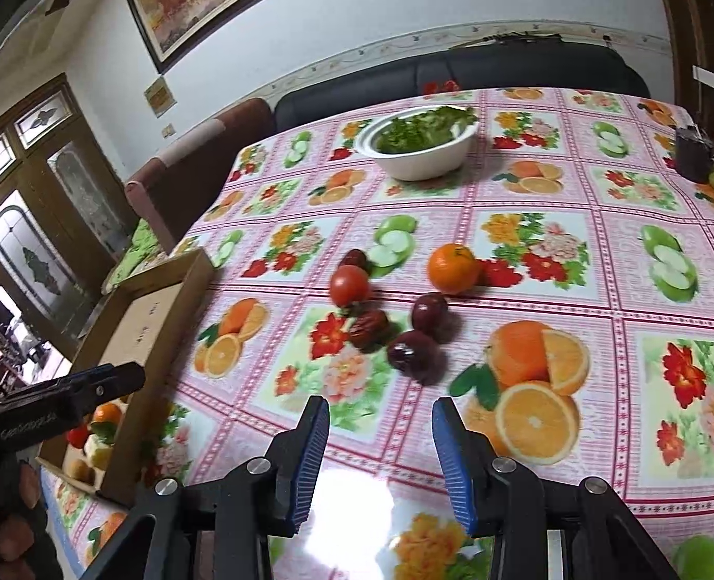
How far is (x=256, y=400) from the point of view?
0.211 m

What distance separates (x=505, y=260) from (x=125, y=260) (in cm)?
257.5

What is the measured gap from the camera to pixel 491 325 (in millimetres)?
188

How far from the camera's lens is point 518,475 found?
0.062 m

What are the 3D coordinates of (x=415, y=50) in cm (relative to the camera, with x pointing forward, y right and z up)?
(125.1, 25.9, 121.1)

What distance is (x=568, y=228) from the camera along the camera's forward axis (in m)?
0.221

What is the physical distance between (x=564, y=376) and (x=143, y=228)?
273.5 cm

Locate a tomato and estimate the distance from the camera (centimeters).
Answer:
[349,286], 22.5 centimeters

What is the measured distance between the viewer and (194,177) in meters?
1.327

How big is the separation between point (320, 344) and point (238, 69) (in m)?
2.103

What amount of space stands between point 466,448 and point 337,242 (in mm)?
260

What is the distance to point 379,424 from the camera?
0.550ft

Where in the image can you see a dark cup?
(692, 152)

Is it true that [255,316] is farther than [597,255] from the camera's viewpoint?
Yes

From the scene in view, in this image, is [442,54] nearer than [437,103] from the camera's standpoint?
No

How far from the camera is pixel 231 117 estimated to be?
1475 millimetres

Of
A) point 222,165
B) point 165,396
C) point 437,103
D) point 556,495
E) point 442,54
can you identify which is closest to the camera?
point 556,495

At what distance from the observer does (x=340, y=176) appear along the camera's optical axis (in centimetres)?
43.5

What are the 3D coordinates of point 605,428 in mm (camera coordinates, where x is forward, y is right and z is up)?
(114, 126, -67)
